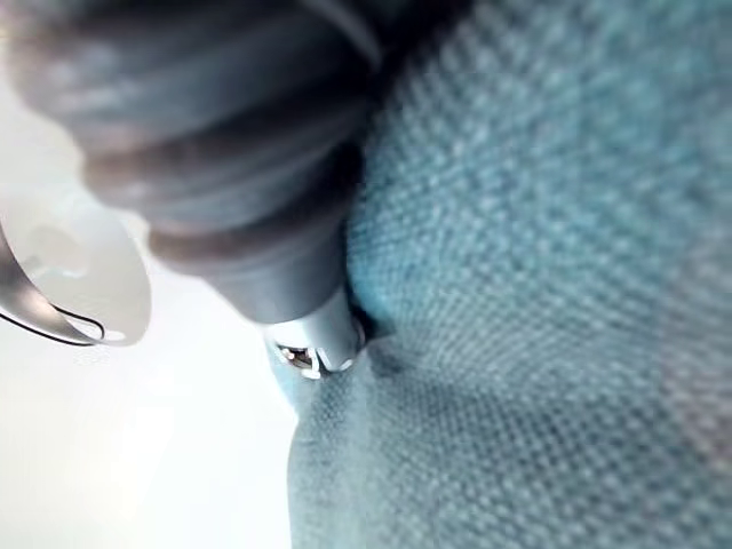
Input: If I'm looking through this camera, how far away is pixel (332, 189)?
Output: Close to 2.7 inches.
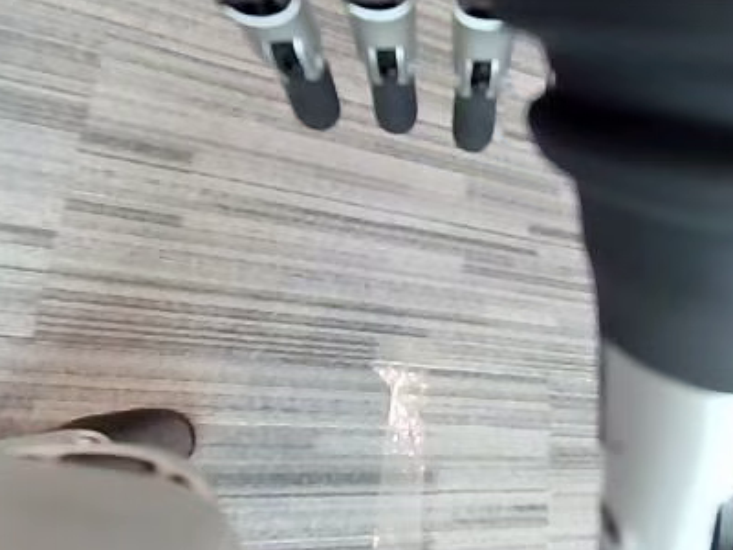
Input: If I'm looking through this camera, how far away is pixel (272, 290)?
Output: Close to 23.8 inches.
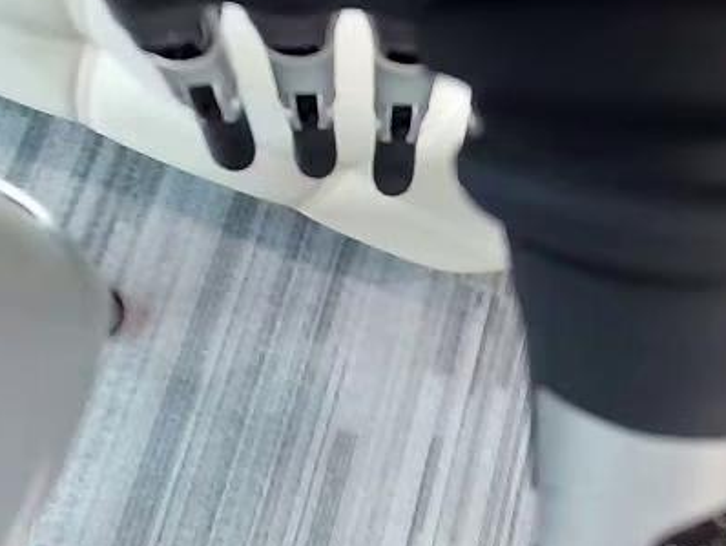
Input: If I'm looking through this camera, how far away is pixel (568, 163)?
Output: Close to 2.1 inches.
